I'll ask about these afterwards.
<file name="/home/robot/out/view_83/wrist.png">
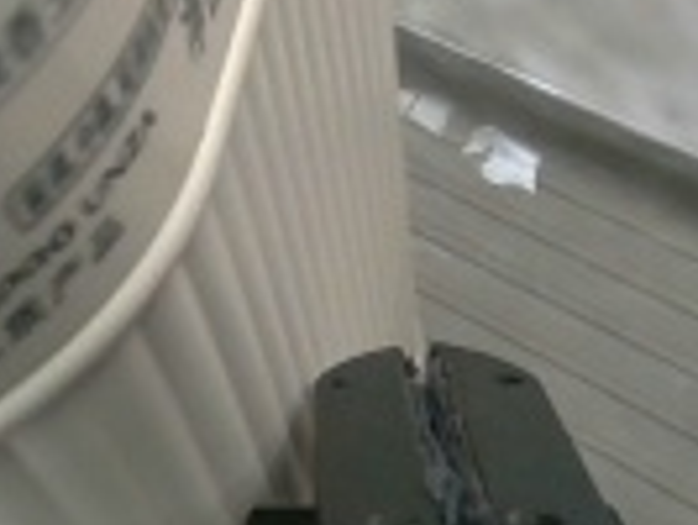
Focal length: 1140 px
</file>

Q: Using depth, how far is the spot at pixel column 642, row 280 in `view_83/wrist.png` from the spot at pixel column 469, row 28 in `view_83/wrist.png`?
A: 2.4 in
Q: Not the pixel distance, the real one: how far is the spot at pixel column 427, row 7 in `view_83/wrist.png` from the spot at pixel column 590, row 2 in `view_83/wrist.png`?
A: 1.5 in
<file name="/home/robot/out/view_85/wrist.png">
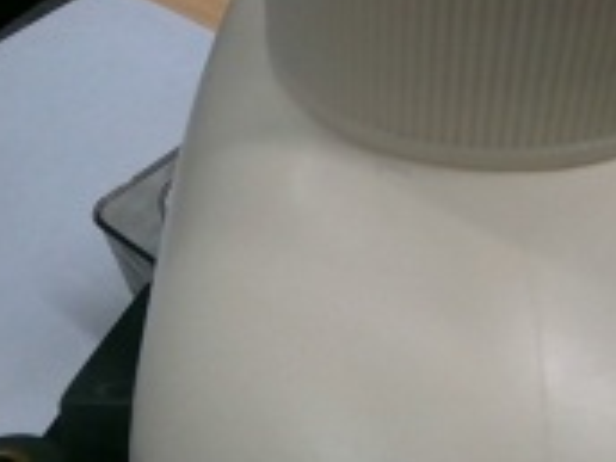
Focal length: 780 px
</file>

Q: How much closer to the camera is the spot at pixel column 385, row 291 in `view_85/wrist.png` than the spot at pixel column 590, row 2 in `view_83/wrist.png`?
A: 5.2 in
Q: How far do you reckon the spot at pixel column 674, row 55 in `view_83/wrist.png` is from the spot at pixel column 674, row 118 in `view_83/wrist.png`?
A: 0.6 in
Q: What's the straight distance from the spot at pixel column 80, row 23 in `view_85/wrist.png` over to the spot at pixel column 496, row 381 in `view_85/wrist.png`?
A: 22.6 in
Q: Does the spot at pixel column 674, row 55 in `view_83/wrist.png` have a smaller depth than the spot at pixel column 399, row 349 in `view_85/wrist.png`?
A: Nope
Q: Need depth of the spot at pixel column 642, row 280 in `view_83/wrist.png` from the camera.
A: 7.7 in
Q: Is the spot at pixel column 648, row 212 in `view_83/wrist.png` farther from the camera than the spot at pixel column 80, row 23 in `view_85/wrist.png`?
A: Nope
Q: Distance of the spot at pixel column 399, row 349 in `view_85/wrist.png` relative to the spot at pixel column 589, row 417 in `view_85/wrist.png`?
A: 0.6 in
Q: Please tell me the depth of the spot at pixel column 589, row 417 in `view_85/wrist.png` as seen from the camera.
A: 2.3 in
